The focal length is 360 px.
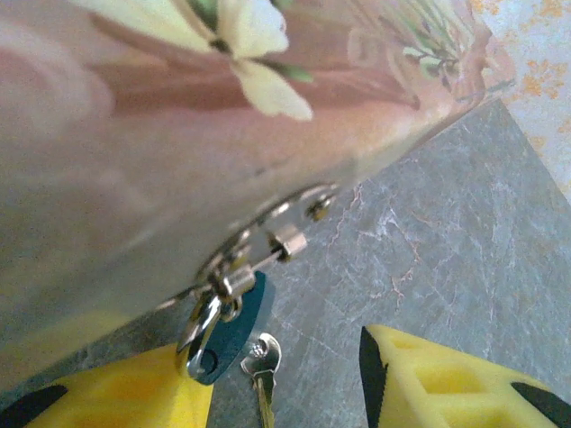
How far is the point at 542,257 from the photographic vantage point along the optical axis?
0.974 feet

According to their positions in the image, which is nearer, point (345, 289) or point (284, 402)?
point (284, 402)

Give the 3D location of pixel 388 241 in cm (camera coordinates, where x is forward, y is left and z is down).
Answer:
(18.2, -5.3, 1.4)

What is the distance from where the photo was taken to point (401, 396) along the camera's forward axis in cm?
6.2

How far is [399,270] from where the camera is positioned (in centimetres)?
17.7

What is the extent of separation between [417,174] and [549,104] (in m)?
0.386

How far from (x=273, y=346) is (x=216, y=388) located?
0.078 ft

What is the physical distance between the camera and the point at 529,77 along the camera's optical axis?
1.587 ft

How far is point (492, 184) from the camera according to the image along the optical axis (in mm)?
301

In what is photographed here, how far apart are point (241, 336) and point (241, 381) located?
3.8 centimetres

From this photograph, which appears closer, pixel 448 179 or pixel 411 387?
pixel 411 387

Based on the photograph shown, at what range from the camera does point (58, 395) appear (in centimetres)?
6.2

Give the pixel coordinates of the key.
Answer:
(262, 355)

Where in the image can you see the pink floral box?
(133, 159)

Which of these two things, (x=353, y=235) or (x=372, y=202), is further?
(x=372, y=202)

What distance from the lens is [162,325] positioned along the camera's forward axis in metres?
0.102

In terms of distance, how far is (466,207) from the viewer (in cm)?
25.3

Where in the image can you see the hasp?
(286, 239)

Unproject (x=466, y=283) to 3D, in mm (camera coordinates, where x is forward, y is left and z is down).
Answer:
(209, -107, 41)

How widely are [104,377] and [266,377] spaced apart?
0.059 m
